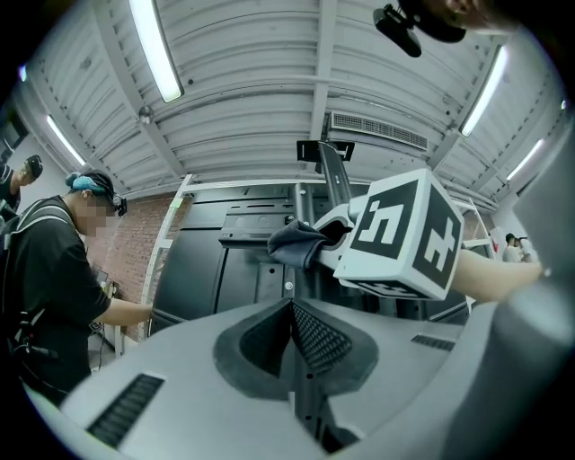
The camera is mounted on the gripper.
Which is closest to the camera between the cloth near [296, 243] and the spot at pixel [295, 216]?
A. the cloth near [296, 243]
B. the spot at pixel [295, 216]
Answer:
A
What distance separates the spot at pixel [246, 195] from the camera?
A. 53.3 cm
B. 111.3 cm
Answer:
A
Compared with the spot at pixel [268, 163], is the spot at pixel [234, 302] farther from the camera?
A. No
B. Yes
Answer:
A
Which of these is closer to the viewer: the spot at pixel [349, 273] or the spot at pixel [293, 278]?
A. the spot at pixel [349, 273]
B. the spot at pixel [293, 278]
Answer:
A
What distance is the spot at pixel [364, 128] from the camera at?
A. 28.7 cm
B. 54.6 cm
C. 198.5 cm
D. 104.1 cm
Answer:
D
